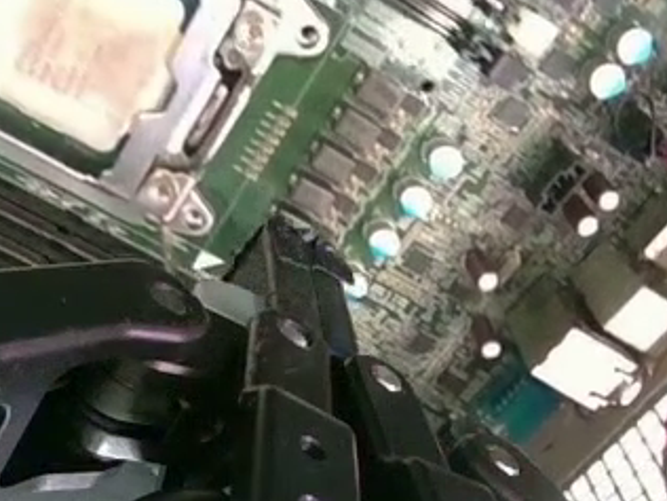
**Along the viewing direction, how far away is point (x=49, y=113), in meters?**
0.201

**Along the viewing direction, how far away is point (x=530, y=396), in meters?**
0.247

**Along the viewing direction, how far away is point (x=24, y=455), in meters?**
0.098

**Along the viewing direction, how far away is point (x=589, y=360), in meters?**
0.218

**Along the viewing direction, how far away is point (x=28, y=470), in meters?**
0.096

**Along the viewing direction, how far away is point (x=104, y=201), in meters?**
0.219

